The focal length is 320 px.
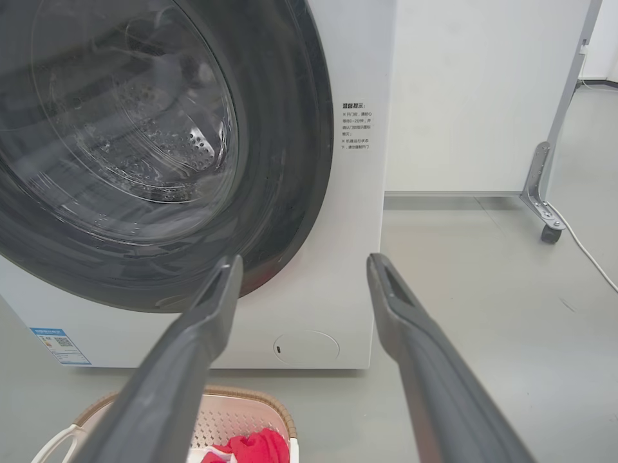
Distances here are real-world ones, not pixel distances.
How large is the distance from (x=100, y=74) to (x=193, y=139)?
11.7 cm

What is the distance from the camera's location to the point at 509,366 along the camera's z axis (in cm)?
58.5

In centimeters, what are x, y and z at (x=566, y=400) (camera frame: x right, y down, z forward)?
(45.6, 29.9, 51.4)

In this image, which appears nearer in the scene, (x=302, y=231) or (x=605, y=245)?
(x=302, y=231)

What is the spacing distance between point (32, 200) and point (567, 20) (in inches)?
45.80

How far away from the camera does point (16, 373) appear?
2.167 ft

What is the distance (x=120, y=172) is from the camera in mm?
428

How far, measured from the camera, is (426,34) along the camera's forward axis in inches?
32.36

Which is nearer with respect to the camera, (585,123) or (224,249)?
(224,249)

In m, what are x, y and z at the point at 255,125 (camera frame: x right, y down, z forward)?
(-0.055, -0.108, 0.335)

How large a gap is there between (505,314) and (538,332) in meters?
0.073

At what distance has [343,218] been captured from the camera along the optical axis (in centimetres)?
40.3

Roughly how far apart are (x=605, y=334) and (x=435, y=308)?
1.147 ft

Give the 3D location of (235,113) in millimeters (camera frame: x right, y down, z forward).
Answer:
(-76, -122, 340)

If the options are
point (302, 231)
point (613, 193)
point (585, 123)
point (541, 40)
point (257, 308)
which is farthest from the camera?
point (585, 123)

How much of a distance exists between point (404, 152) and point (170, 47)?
30.99 inches

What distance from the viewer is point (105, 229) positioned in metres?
0.436

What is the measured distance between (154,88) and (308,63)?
0.614ft

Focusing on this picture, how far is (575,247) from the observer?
0.897 m

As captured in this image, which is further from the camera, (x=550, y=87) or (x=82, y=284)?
(x=550, y=87)

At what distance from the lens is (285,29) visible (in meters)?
0.285

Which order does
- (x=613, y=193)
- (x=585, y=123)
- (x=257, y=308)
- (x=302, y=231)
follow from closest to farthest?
(x=302, y=231), (x=257, y=308), (x=613, y=193), (x=585, y=123)

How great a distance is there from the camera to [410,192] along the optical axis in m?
1.062
